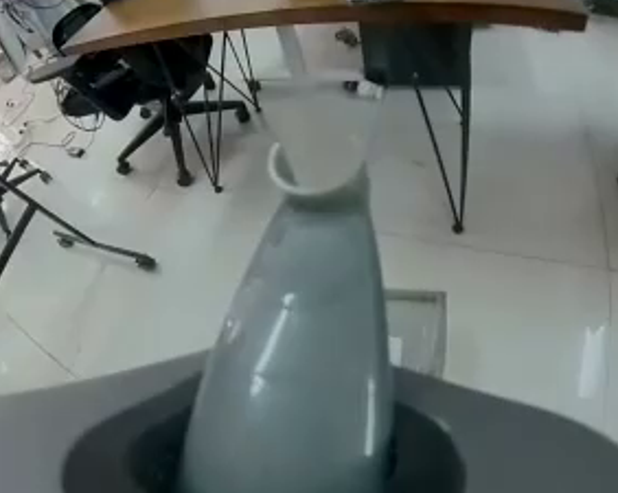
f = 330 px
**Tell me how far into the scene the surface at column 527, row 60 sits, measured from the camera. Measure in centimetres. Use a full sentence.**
The camera is separated from the surface at column 527, row 60 by 120.3 cm.

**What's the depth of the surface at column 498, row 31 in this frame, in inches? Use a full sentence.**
In camera coordinates, the surface at column 498, row 31 has a depth of 51.7 in.

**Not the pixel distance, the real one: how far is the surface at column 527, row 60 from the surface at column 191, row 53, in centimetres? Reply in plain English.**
Straight-line distance, the surface at column 527, row 60 to the surface at column 191, row 53: 141.9 cm.

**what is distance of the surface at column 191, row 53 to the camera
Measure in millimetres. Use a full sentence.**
From where the picture was taken, the surface at column 191, row 53 is about 882 mm away.

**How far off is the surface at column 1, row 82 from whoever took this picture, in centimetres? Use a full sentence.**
Along the camera's viewing axis, the surface at column 1, row 82 is 250.4 cm out.

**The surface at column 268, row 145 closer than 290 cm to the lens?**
Yes

